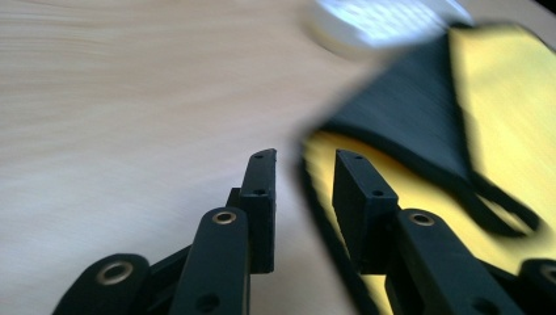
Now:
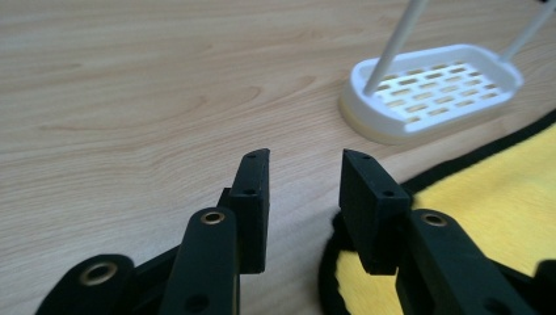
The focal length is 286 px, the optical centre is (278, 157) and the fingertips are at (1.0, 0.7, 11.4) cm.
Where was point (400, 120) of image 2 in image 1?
[355, 25]
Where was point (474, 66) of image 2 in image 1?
[422, 2]
